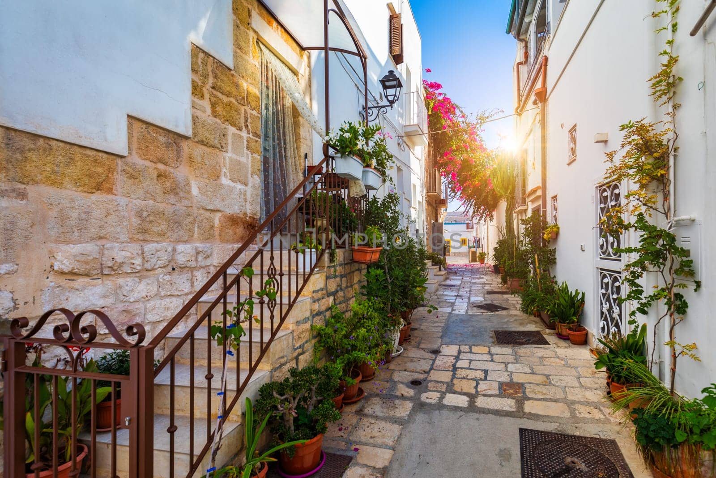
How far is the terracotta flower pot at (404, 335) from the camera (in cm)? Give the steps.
Edges: (411, 323), (398, 344)
True span ≈ 35.5 cm
Span in the image = √((411 - 398)² + (344 - 323)²) = 25 px
Focal length ≈ 360 px
Distance = focal length × true span / span in the image = 360 × 35.5 / 25 = 511.2 cm
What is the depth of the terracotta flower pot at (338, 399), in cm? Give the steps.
Edges: (339, 388), (338, 410)
True span ≈ 19.0 cm
Span in the image = √((339 - 338)² + (410 - 388)²) = 22 px
Distance = focal length × true span / span in the image = 360 × 19.0 / 22 = 310.9 cm
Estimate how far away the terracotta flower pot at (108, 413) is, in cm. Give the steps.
Edges: (108, 400), (108, 431)
True span ≈ 17.8 cm
Span in the image = 431 - 400 = 31 px
Distance = focal length × true span / span in the image = 360 × 17.8 / 31 = 206.7 cm
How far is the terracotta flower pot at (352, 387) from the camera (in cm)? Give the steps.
Edges: (354, 370), (347, 401)
True span ≈ 29.0 cm
Span in the image = √((354 - 347)² + (401 - 370)²) = 32 px
Distance = focal length × true span / span in the image = 360 × 29.0 / 32 = 326.2 cm
